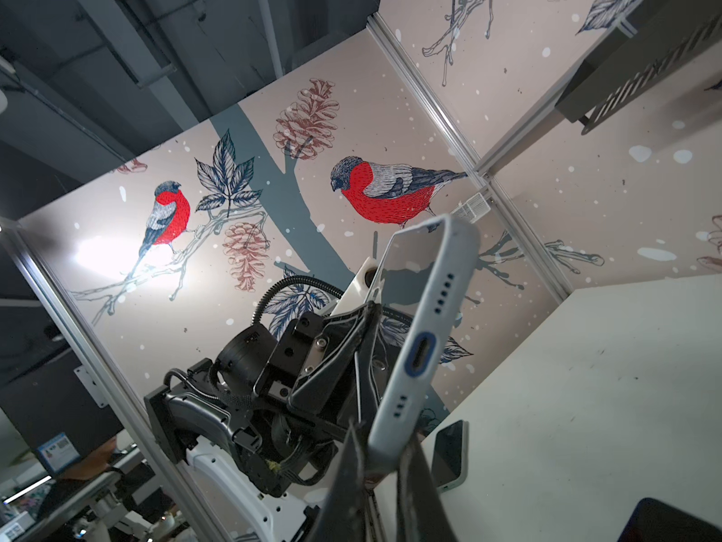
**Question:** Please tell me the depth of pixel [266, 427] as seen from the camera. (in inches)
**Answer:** 11.8

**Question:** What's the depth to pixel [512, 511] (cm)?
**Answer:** 40.3

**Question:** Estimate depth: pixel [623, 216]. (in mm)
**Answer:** 597

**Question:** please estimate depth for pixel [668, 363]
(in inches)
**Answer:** 16.4

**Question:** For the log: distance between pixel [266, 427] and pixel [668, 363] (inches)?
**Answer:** 21.7

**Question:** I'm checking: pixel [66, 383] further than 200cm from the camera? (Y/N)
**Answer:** N

